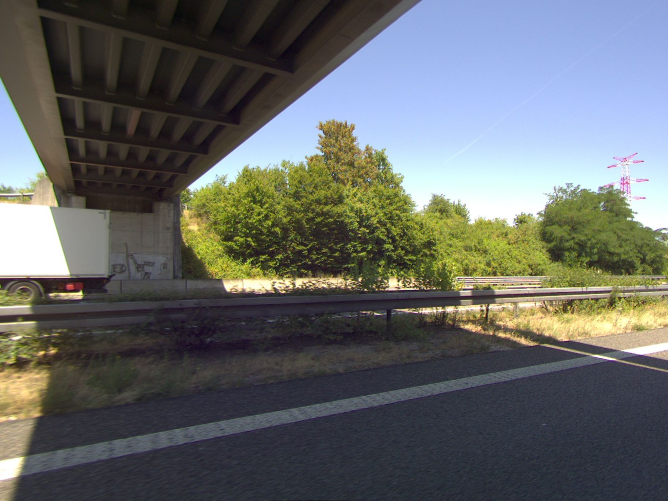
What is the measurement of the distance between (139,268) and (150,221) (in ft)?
6.30

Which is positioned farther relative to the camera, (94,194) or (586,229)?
(586,229)

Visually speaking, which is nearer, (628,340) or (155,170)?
(628,340)

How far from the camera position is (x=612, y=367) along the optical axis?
5.74 metres

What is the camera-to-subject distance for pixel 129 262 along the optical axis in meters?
16.1

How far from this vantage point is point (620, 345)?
715cm

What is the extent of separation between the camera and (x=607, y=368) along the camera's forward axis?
5712 millimetres

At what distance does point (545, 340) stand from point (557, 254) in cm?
4905

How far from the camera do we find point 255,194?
101 feet

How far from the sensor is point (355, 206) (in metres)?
34.1

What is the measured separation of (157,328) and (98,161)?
48.2ft

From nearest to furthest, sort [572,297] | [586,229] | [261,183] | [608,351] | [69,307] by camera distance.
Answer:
[69,307]
[608,351]
[572,297]
[261,183]
[586,229]

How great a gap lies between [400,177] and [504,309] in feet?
115

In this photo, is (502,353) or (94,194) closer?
(502,353)

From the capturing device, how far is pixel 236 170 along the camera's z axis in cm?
3740

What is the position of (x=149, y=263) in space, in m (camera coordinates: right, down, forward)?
(-7.54, 0.50, 16.49)

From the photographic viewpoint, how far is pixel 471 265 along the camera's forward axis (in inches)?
1619

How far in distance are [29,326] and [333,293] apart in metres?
4.37

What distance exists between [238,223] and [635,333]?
84.3 feet

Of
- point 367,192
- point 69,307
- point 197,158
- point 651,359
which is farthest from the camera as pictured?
point 367,192

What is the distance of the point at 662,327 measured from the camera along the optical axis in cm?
918

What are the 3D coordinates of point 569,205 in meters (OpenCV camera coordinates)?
(27.71, -5.07, 49.52)

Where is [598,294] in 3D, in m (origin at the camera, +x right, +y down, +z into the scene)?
(7.35, 1.19, 11.67)
